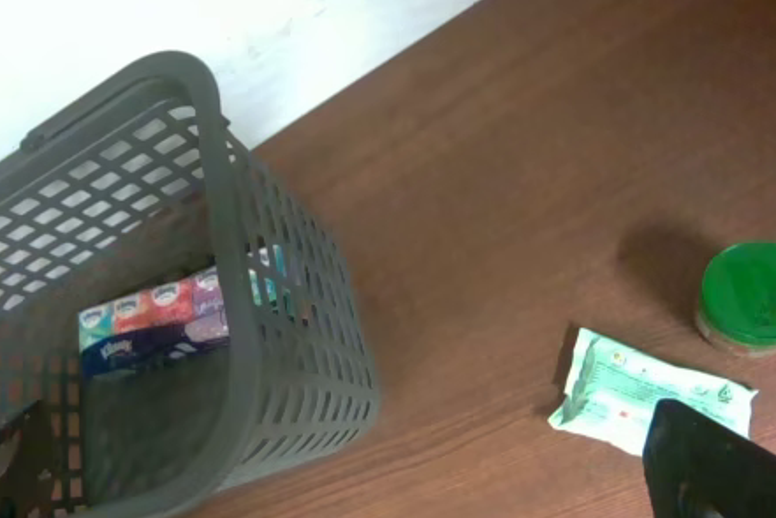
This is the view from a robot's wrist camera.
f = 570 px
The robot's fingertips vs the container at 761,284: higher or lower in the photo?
The robot's fingertips are lower in the photo.

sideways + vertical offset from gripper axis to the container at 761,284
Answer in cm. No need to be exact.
It's 26 cm to the right and 12 cm down in the gripper's frame.

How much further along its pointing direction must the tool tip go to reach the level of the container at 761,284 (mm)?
246 mm forward.

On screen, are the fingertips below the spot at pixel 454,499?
No.

